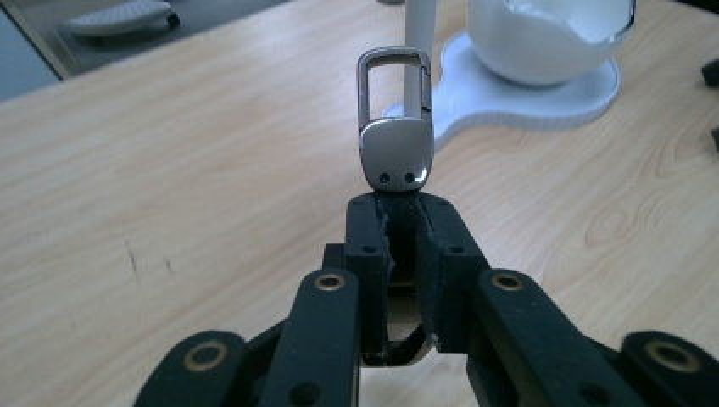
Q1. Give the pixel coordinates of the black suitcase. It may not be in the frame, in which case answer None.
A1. None

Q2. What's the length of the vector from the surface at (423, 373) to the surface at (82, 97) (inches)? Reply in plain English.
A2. Straight line: 16.9 inches.

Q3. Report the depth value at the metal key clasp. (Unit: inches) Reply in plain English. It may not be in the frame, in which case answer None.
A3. Close to 4.2 inches.

